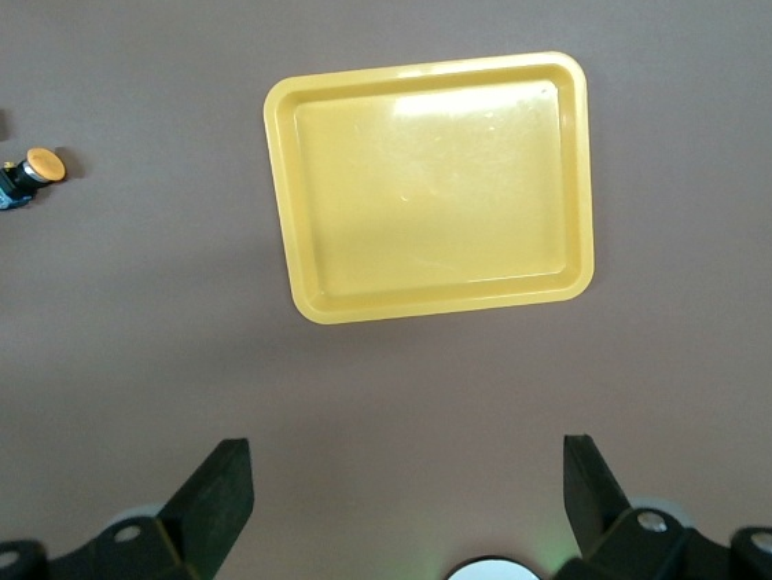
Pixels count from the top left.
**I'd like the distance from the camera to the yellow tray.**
23.1 in

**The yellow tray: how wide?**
13.1 in

